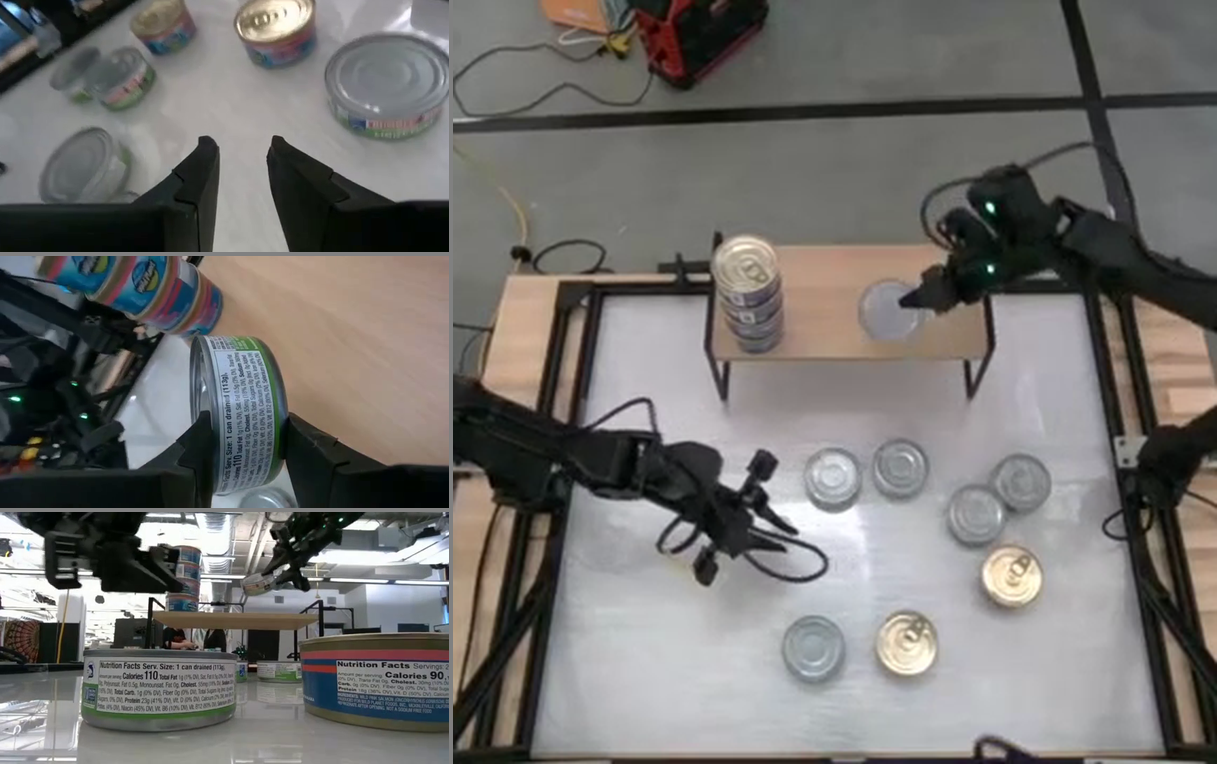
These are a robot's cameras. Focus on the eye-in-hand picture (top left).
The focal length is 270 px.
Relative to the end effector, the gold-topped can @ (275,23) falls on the right.
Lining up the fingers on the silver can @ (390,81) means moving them 11.7 cm right and 0.4 cm up.
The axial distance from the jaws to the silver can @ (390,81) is 9.5 cm.
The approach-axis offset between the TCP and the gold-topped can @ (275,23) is 18.8 cm.
